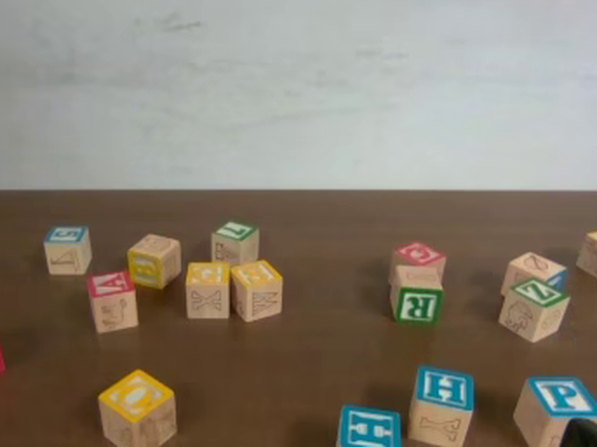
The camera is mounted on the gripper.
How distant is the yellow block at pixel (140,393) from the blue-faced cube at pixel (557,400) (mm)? 227
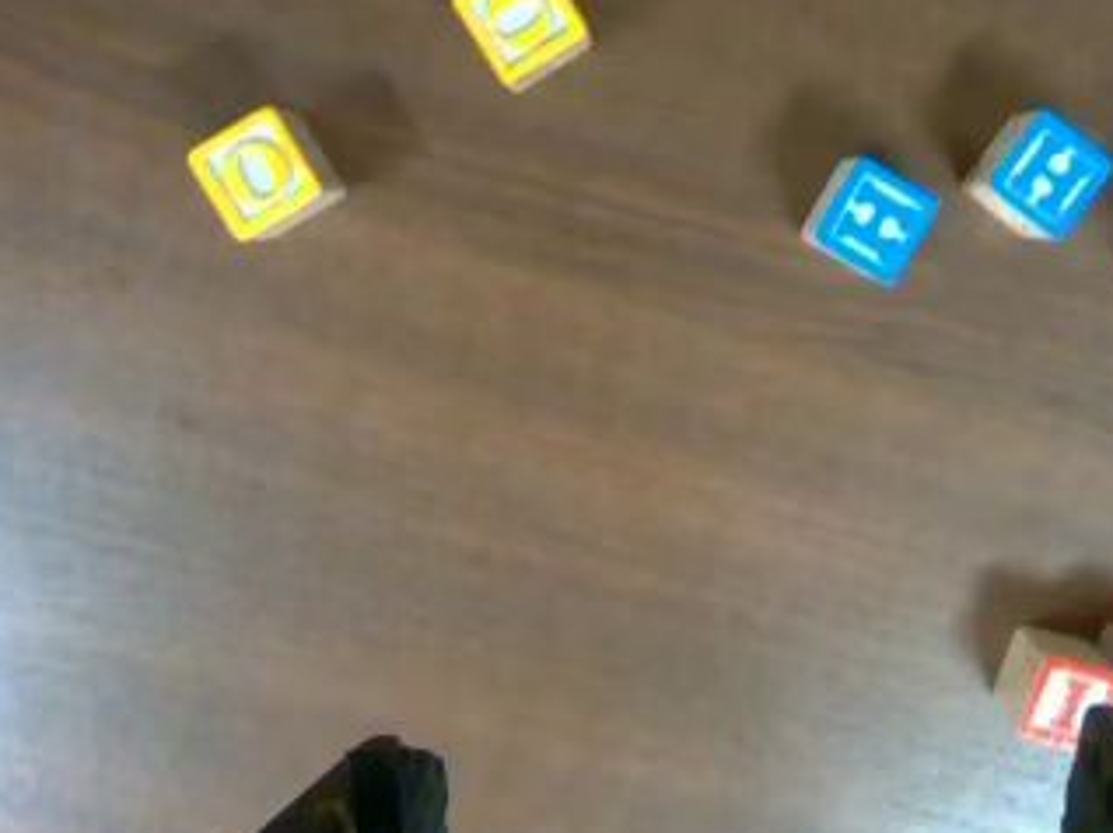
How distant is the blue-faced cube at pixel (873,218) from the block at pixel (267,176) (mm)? 185
